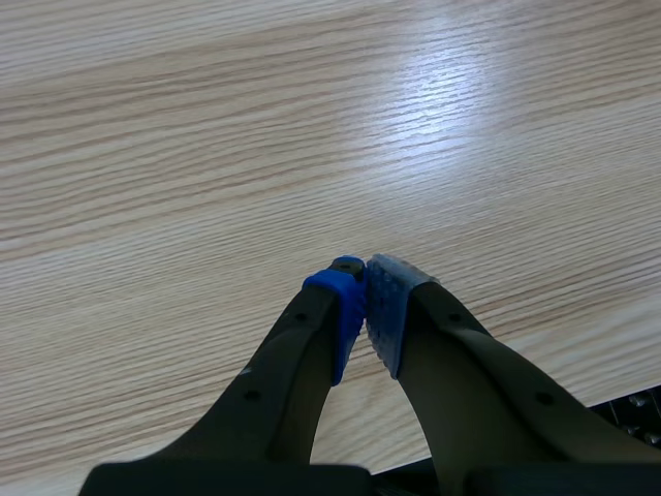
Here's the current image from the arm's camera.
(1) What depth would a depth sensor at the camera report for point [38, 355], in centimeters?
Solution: About 16.1 centimetres.
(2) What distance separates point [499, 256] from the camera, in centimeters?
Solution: About 17.3 centimetres.
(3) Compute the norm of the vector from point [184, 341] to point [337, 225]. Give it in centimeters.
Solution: About 7.8 centimetres.
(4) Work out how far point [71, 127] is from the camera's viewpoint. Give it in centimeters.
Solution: About 17.6 centimetres.
